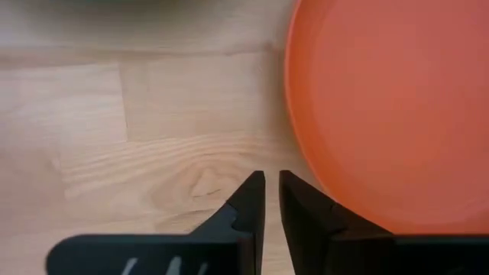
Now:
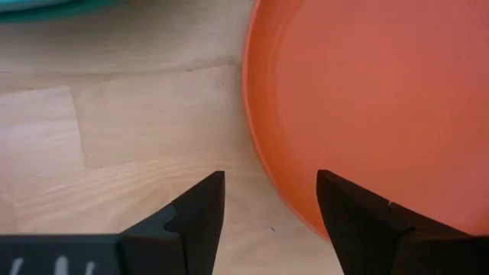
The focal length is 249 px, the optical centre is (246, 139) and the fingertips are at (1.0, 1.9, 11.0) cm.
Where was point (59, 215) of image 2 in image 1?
[101, 184]
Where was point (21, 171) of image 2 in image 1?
[68, 140]
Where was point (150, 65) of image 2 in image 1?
[192, 47]
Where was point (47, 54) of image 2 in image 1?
[98, 32]
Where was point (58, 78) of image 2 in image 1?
[107, 55]
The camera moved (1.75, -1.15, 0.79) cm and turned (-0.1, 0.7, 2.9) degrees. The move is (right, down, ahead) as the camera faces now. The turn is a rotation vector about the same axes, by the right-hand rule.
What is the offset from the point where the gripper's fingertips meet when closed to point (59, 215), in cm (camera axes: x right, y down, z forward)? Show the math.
Same point in image 1: (101, 184)
Lens distortion: small
Without the rotation = (101, 184) rotated by (0.1, -0.7, -2.9) degrees = (99, 191)
Shift in x = 99 - 59 = 40 px
Pixels from centre = 99 - 246 = -147 px
Depth = (focal length * move right - pixels from centre * move ahead) / shift = (249 * 1.75 - (-147) * 0.79) / 40 = (435.75 - (-116.13)) / 40 = 551.88 / 40 = 13.8 cm
Right of the camera ≈ -10.5 cm
Down from the camera ≈ 4.3 cm
From the fingertips = (right, down, depth) - fingertips = (-10.5, 4.3, 13.8) - (1.0, 1.9, 11.0) = (-11.5, 2.4, 2.8) cm
Between the fingers? no
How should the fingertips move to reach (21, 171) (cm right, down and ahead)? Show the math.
Same point in image 1: (68, 140)
Lens distortion: small
Without the rotation = (68, 140) rotated by (0.1, -0.7, -2.9) degrees = (64, 149)
Shift in x = 64 - 21 = 43 px
Pixels from centre = 64 - 246 = -182 px
Depth = (focal length * move right - pixels from centre * move ahead) / shift = (249 * 1.75 - (-182) * 0.79) / 43 = (435.75 - (-143.78)) / 43 = 579.53 / 43 = 13.5 cm
Right of the camera ≈ -12.4 cm
Down from the camera ≈ 1.7 cm
From the fingertips = (right, down, depth) - fingertips = (-12.4, 1.7, 13.5) - (1.0, 1.9, 11.0) = (-13.4, -0.2, 2.5) cm
Between the fingers? no
